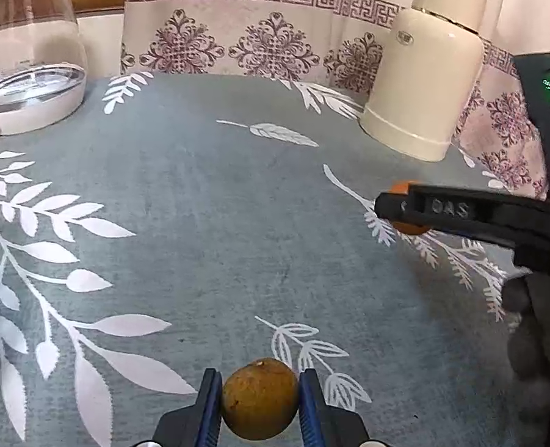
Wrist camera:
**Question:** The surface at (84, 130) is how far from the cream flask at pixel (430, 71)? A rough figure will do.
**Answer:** I'd say 387 mm.

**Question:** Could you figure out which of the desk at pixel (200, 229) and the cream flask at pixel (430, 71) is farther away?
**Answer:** The cream flask is farther.

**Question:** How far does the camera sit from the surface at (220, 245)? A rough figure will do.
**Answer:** It's 248 mm away.

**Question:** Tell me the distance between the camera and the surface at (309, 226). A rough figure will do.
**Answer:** 282 mm, roughly.

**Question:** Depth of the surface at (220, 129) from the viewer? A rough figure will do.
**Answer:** The depth is 385 mm.

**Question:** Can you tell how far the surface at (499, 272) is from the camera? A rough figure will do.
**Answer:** 292 mm, roughly.

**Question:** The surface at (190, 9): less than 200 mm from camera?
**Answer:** no

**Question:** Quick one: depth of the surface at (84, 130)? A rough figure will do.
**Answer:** About 352 mm.

